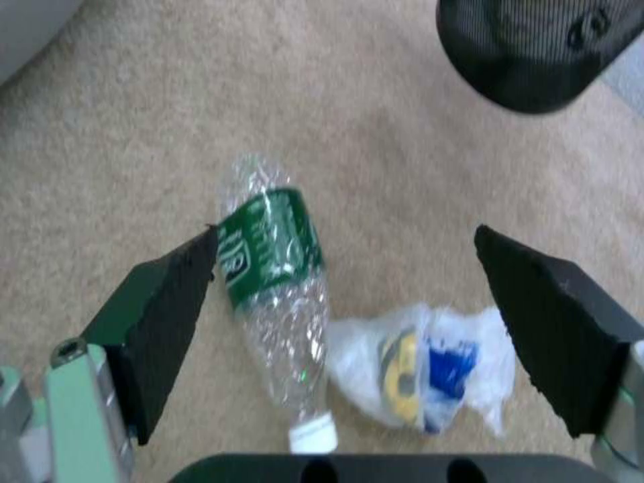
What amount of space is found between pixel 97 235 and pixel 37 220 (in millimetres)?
37

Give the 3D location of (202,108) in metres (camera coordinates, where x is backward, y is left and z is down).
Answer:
(-0.310, 0.115, -0.094)

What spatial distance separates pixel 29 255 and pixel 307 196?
214mm

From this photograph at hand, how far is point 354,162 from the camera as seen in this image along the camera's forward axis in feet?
1.183

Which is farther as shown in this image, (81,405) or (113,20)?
(113,20)

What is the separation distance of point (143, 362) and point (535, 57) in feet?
1.216

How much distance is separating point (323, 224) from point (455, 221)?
174 mm

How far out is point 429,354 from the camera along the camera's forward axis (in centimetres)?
25.4

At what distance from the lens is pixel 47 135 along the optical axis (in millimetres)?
249

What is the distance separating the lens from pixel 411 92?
1.442 feet

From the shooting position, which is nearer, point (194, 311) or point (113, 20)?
point (194, 311)

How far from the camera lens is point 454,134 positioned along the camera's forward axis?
44.7 cm

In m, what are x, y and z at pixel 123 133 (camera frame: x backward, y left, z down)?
(-0.272, 0.168, -0.067)

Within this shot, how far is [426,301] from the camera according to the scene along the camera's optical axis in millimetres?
336

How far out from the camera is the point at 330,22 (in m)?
0.422

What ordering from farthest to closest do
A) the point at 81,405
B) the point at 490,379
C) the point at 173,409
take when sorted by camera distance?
the point at 490,379
the point at 173,409
the point at 81,405

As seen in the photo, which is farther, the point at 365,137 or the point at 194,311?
the point at 365,137

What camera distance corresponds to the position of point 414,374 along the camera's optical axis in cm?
23.2

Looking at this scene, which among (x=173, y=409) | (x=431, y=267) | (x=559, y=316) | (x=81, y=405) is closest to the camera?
(x=81, y=405)

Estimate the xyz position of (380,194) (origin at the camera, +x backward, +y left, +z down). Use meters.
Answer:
(-0.360, -0.064, -0.037)

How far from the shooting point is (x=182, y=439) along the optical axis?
22.0cm

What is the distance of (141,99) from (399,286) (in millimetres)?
274

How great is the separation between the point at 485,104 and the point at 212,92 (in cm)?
40.5
